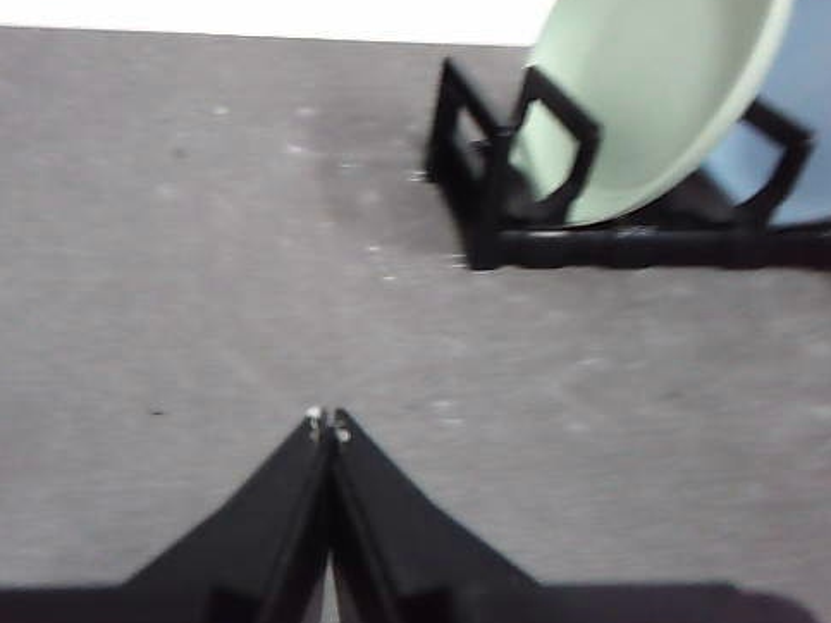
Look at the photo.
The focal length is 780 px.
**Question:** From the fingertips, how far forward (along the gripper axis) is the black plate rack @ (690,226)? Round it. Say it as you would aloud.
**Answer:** thirty-two centimetres

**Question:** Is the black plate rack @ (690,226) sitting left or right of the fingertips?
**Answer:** right

